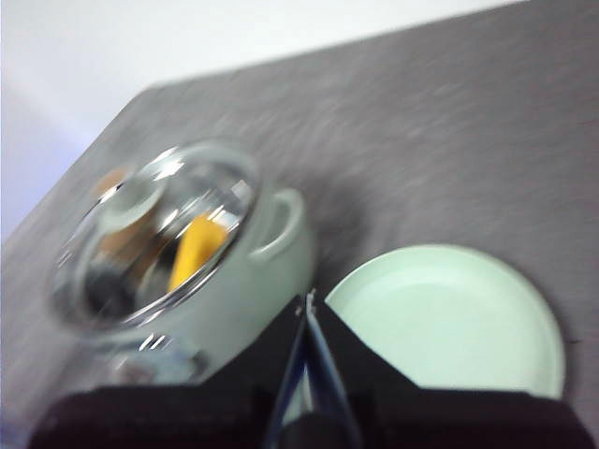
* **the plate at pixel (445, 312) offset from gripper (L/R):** Right by 12.2 cm
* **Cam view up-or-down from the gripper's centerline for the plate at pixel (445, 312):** Down
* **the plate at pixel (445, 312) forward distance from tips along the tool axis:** 20.1 cm
